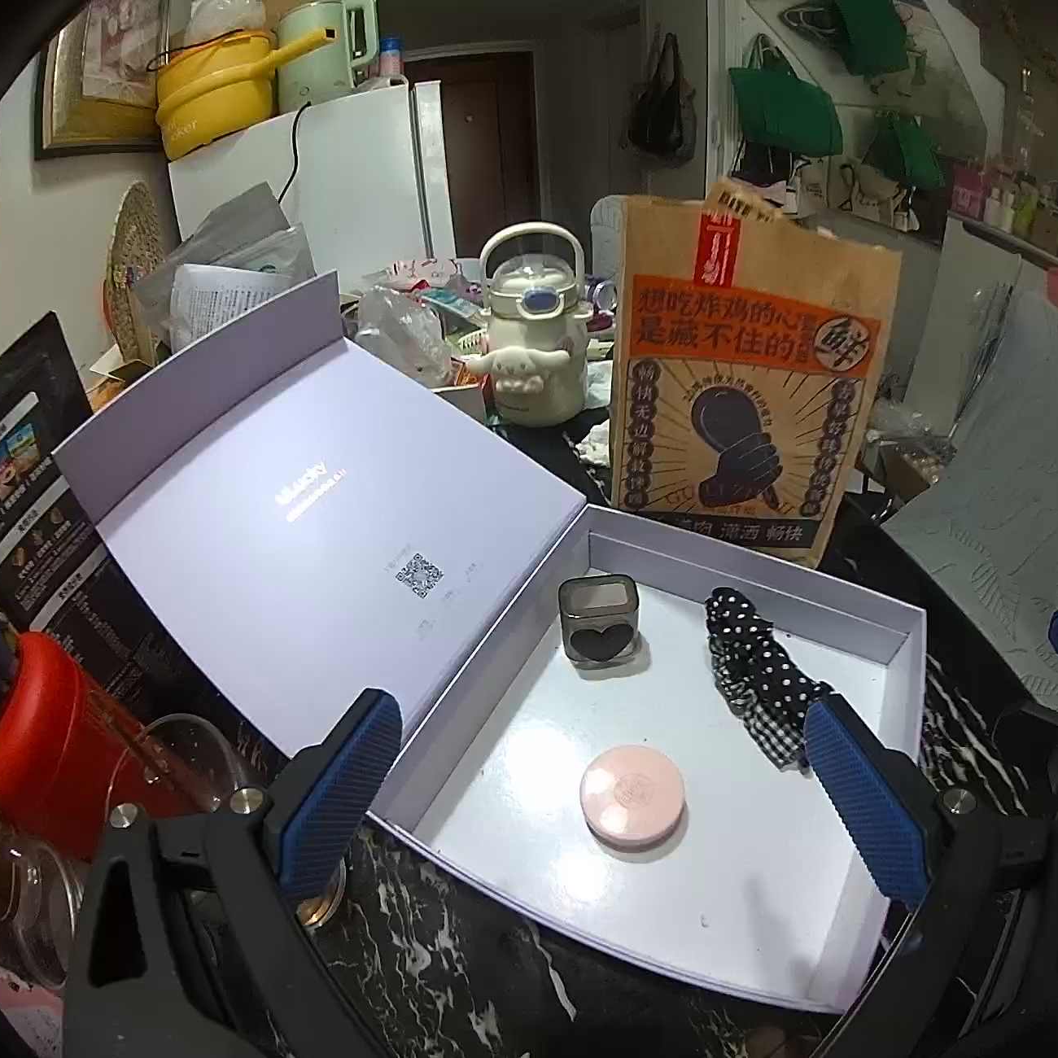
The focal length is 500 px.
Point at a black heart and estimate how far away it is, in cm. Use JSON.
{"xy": [602, 643], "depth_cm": 27.8}
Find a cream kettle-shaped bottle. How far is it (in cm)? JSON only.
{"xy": [532, 351], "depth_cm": 40.5}
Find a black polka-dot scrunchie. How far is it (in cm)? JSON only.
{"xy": [756, 676], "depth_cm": 24.4}
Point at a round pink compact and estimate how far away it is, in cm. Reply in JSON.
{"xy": [634, 800], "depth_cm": 21.3}
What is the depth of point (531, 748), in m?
0.255
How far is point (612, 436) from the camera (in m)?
0.285
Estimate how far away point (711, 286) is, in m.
0.218
